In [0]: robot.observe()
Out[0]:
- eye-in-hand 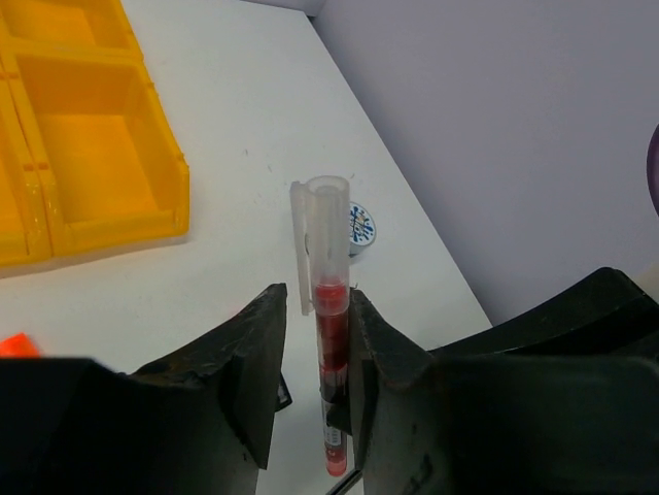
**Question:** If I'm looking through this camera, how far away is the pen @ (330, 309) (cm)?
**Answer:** 12.2

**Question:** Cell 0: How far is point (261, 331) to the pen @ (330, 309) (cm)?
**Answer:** 2.6

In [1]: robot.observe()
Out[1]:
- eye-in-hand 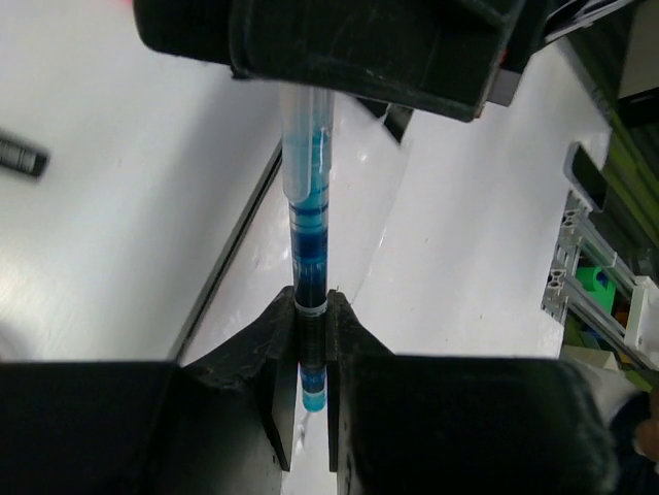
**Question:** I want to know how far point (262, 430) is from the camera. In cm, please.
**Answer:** 7.5

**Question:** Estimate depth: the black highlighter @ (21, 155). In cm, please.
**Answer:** 28.5

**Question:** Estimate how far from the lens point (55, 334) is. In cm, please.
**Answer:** 30.0

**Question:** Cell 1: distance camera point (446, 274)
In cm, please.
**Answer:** 54.6

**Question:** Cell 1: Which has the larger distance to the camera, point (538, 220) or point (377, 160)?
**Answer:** point (538, 220)

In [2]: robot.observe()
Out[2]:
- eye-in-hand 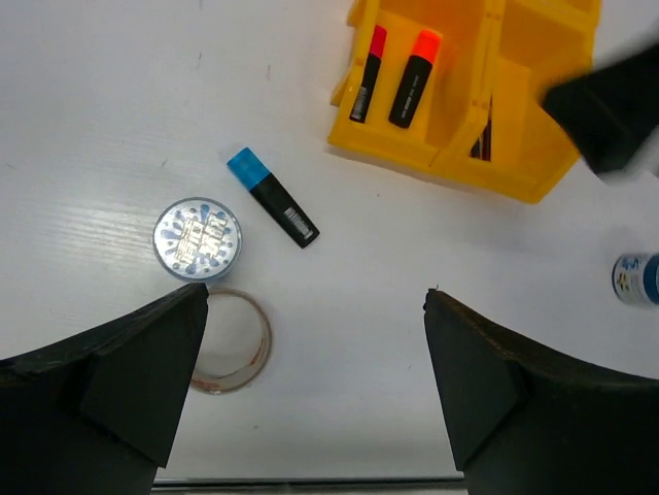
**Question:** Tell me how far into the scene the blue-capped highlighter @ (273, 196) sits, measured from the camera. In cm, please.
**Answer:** 36.7

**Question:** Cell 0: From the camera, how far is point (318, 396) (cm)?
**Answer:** 44.3

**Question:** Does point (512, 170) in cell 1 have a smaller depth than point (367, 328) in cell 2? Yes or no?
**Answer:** no

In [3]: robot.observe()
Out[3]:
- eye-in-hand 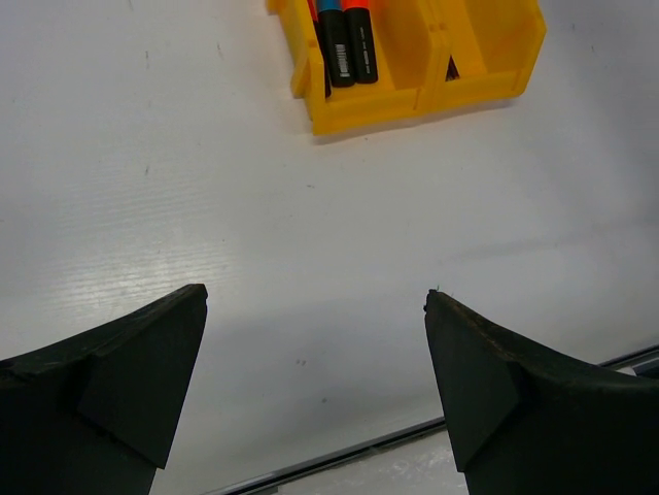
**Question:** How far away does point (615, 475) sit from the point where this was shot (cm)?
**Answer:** 5.4

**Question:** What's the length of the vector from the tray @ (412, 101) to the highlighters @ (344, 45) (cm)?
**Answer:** 8.8

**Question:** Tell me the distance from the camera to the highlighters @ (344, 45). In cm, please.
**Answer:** 39.4

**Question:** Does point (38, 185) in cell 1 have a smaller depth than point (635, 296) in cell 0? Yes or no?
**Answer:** no

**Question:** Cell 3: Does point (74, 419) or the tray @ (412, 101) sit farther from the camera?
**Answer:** tray @ (412, 101)

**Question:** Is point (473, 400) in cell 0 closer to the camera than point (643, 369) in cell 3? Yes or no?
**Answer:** yes

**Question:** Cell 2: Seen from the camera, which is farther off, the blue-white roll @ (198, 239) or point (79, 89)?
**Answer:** point (79, 89)

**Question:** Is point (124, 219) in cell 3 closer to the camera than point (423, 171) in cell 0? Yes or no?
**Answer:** yes

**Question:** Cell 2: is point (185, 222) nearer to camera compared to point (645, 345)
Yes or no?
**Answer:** yes

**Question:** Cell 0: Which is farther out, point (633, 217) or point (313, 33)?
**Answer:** point (313, 33)

